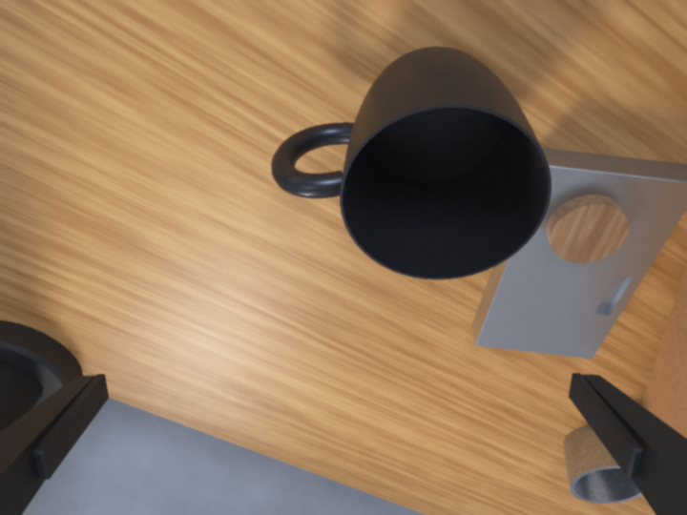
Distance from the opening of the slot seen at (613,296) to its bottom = 4 millimeters
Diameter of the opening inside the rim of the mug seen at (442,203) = 72 millimeters
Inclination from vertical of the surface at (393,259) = 0 degrees
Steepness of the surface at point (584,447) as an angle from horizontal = 83 degrees
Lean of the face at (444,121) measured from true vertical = 90 degrees
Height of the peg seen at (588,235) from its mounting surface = 8 millimeters
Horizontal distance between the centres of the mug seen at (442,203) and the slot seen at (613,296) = 144 millimeters
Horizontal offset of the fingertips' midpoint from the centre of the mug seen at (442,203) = 32 millimeters
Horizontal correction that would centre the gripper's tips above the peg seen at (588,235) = 125 millimeters
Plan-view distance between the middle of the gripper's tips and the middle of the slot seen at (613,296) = 175 millimeters
